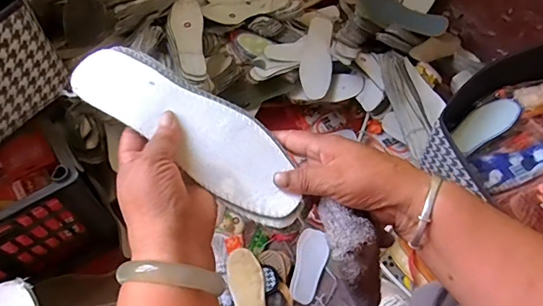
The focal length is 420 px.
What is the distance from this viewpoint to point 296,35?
1.014 m

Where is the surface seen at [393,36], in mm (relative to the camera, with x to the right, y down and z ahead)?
(289, -275, 967)

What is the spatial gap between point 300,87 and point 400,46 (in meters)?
0.265

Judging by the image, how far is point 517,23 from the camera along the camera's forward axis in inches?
40.28

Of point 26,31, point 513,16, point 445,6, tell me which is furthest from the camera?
point 445,6

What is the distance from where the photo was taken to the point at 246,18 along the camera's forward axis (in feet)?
3.291

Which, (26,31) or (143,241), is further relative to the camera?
(26,31)

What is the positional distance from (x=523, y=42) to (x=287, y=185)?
100.7 cm

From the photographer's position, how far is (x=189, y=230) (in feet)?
1.022

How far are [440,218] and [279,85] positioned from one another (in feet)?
2.275

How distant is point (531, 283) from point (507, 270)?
17mm

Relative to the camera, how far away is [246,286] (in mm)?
781

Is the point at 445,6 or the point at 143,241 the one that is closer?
the point at 143,241

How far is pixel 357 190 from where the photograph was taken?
0.324 m

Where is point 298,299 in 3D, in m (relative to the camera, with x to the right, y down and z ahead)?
(0.051, 0.275, 0.796)

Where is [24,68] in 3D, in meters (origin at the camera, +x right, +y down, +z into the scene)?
(-0.357, -0.122, 0.627)

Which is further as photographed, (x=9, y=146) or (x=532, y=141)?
(x=9, y=146)

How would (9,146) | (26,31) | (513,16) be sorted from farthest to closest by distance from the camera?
(513,16) > (9,146) > (26,31)

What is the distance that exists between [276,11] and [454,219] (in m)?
0.813

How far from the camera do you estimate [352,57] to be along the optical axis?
893 millimetres

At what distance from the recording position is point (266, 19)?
39.52 inches

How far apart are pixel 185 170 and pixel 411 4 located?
97.5cm

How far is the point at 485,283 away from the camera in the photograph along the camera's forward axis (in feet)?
0.998
